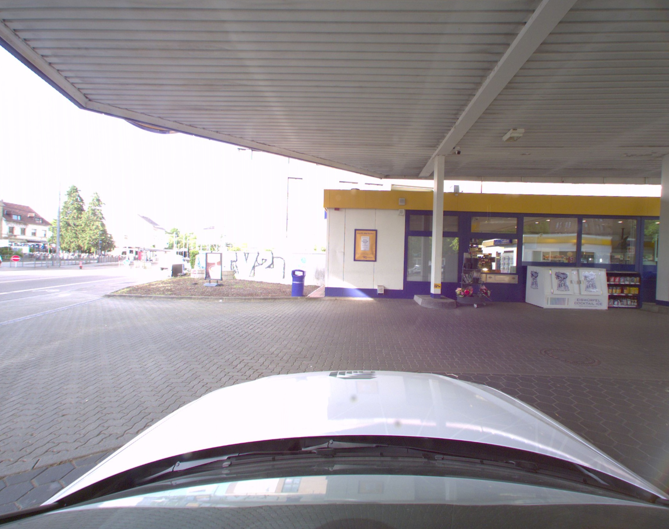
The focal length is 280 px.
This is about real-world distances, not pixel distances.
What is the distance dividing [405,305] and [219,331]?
197 inches

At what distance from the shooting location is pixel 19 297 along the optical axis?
1212 centimetres

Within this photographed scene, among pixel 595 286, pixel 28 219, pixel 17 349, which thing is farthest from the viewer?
pixel 28 219

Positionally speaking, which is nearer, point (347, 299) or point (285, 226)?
point (347, 299)

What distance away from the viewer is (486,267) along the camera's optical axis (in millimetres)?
11104

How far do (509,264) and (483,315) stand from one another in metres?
3.02

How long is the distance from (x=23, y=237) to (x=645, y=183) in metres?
103

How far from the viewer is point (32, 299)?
38.3 ft

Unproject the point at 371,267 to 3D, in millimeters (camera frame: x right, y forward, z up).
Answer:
(1258, 9318, -104)

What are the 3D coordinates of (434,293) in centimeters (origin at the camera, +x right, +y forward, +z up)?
(301, 826, -86)

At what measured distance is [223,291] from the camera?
438 inches

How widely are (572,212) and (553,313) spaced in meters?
3.64

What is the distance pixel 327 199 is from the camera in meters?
9.30

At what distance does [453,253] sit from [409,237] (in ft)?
5.15

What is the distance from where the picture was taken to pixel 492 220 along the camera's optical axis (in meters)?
9.82

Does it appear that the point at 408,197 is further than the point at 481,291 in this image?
Yes

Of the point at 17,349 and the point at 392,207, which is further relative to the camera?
the point at 392,207

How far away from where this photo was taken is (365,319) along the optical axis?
6706 mm

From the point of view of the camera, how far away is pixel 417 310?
7589 millimetres

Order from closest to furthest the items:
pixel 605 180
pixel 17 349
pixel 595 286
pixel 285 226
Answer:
pixel 17 349 < pixel 595 286 < pixel 605 180 < pixel 285 226

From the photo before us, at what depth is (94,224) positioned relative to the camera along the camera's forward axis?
66.0m

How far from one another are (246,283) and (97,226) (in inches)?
2769

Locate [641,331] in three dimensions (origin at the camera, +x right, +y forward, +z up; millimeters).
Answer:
(6627, 5718, -1424)
